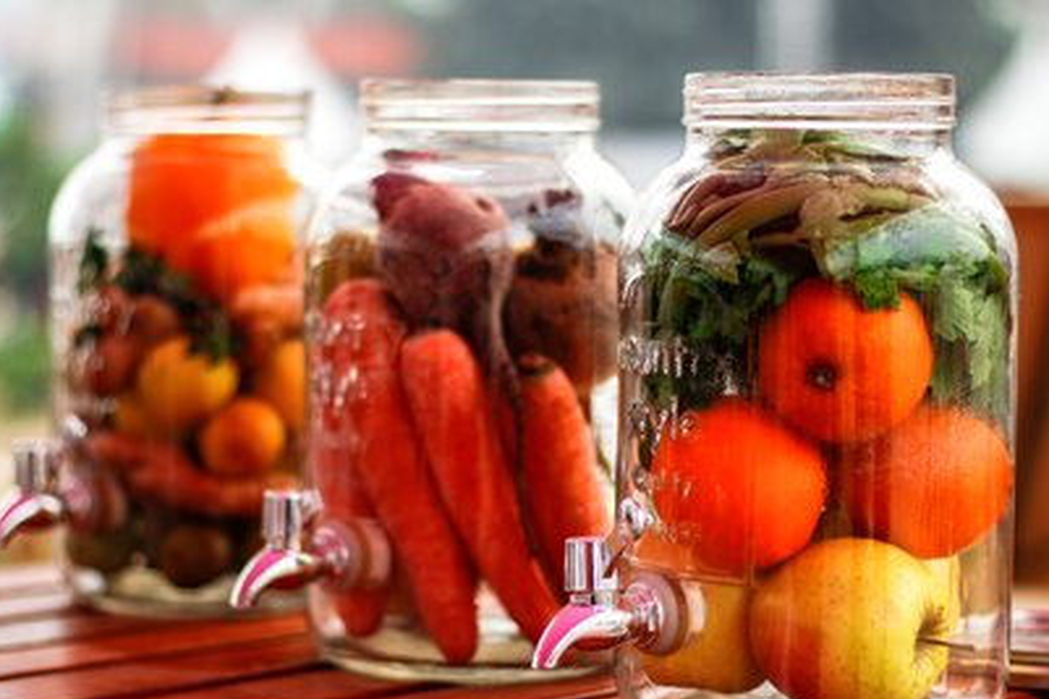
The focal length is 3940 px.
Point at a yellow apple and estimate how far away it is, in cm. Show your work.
Position in the image: (854, 627)
Endpoints: (749, 629), (953, 621)
Apparent size = √((953 − 749)² + (629 − 621)²) = 204 px
Physical size ≈ 7.7 cm
Distance from the camera = focal length × physical size / apparent size = 3940 × 7.7 / 204 = 148.7 cm
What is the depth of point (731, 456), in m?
1.493
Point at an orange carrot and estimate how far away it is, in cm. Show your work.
Position in the image: (393, 459)
Endpoints: (338, 289), (464, 661)
Apparent size = √((464 − 338)² + (661 − 289)²) = 393 px
Physical size ≈ 16.5 cm
Distance from the camera = focal length × physical size / apparent size = 3940 × 16.5 / 393 = 165.4 cm
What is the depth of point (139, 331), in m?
1.823
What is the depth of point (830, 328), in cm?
147.6
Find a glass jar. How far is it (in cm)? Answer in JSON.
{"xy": [809, 430], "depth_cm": 148.3}
